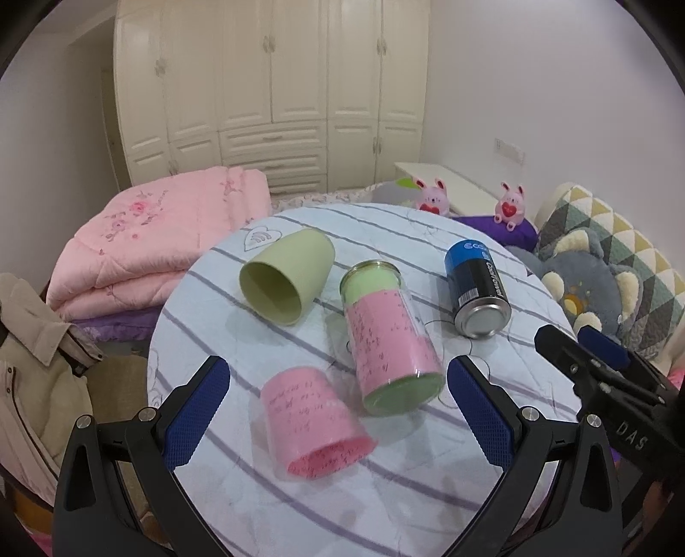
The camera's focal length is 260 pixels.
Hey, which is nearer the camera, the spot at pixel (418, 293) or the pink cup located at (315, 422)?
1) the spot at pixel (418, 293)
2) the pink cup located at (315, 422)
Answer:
2)
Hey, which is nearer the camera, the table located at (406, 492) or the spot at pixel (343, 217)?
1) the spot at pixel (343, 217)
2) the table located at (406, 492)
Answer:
2)
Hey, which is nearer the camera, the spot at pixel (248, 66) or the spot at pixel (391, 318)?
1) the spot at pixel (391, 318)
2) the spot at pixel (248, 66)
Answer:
1)
